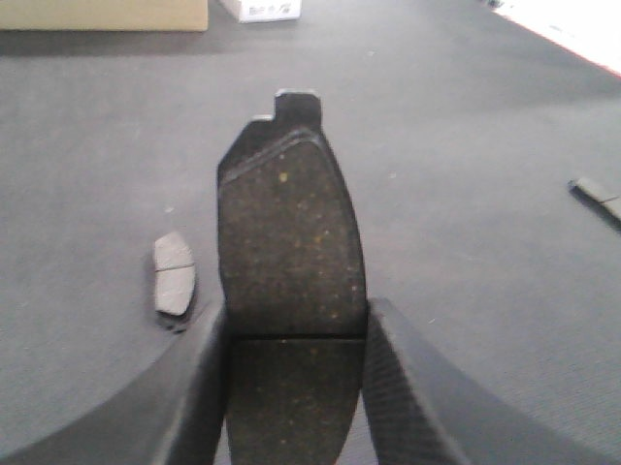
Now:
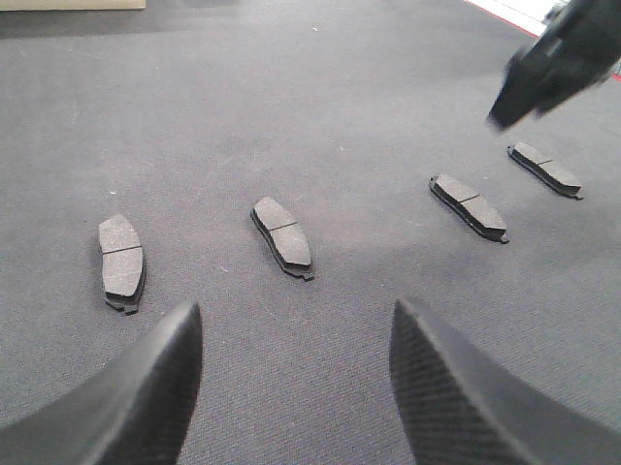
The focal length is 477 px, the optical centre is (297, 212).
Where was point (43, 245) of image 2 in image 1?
[101, 258]
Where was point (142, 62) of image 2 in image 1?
[202, 83]
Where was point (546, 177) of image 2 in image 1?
[609, 216]
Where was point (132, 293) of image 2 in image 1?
[182, 312]
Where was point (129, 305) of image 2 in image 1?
[179, 324]
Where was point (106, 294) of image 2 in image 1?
[157, 312]
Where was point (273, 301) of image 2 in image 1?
hidden
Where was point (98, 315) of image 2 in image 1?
[149, 331]
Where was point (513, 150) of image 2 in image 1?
[575, 185]
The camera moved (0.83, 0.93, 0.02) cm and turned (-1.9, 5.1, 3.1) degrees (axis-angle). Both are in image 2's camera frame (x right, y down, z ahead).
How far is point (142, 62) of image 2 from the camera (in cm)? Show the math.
In image 1: (202, 83)
Lens distortion: small
Corrected for the turn = (202, 83) rotated by (1.9, -5.1, -3.1) degrees = (148, 69)
Parallax in y = 69 - 62 = 7 px, too small to triangulate
Depth by eye ~ 74.0 cm
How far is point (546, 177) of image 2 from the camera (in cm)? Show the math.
In image 1: (609, 216)
Lens distortion: small
Corrected for the turn = (609, 216) rotated by (1.9, -5.1, -3.1) degrees = (551, 185)
Parallax in y = 185 - 177 = 8 px, too small to triangulate
Depth by eye ~ 58.6 cm
